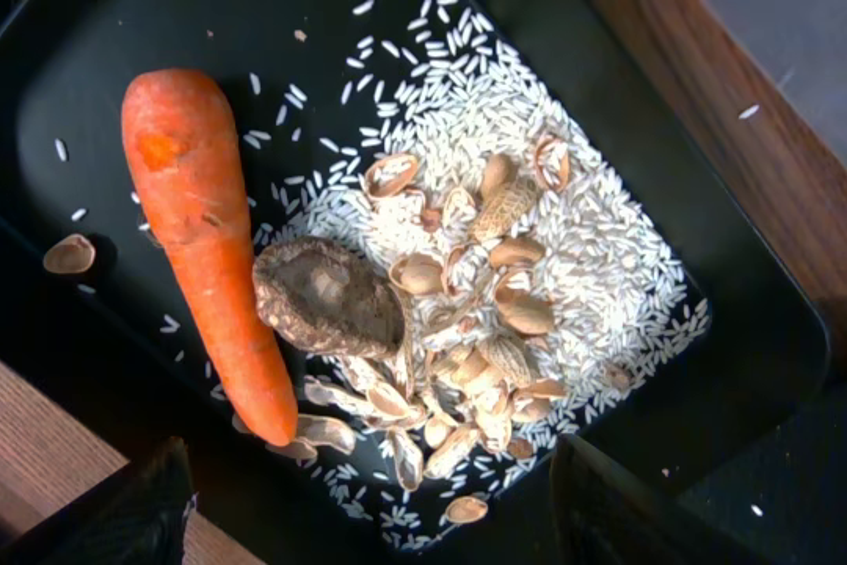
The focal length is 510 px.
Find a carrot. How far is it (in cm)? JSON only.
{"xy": [179, 134], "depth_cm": 14.1}
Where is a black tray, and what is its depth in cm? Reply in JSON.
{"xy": [39, 91], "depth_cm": 16.5}
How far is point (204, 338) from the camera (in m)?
0.171
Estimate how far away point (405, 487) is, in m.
0.213
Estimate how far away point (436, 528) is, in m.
0.220
